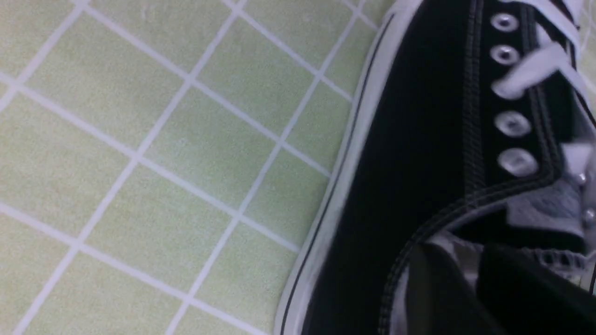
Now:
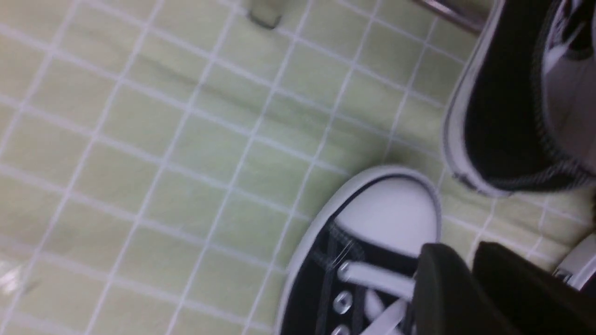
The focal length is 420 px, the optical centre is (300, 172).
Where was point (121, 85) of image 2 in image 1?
out of view
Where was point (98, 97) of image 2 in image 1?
out of view
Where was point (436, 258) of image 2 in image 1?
on the gripper
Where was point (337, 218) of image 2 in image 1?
out of view
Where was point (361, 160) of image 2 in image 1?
out of view
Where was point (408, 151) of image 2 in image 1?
out of view
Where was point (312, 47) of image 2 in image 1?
out of view
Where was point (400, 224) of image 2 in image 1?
out of view
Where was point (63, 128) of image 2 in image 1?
out of view
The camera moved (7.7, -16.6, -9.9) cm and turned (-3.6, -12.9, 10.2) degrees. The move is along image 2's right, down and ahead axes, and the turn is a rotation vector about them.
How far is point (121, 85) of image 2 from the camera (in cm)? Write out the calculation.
Same point in image 1: out of view, so can't triangulate
Depth by eye ≈ 28.6 cm
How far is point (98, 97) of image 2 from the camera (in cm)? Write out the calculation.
Same point in image 1: out of view, so can't triangulate
Depth by eye ≈ 28.3 cm
